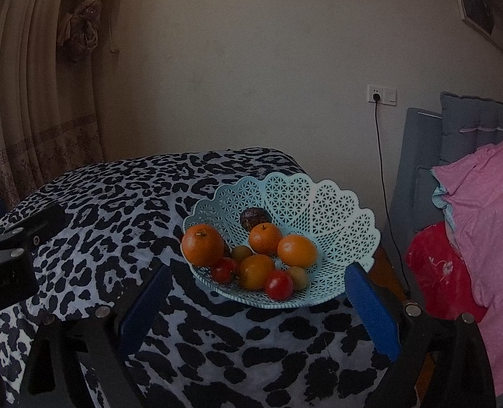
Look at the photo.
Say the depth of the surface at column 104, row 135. 107.5 cm
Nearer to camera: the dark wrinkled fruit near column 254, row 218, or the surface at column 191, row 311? the surface at column 191, row 311
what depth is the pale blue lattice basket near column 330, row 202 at 29.5 cm
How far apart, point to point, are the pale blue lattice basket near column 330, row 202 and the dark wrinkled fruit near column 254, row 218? 11.0 cm
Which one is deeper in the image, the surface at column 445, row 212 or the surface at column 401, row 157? the surface at column 401, row 157
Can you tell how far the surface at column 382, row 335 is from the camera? 6.3 cm
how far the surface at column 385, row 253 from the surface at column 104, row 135 186.5 cm
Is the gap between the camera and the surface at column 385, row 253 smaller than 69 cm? no
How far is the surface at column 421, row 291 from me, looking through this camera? 73.6 cm
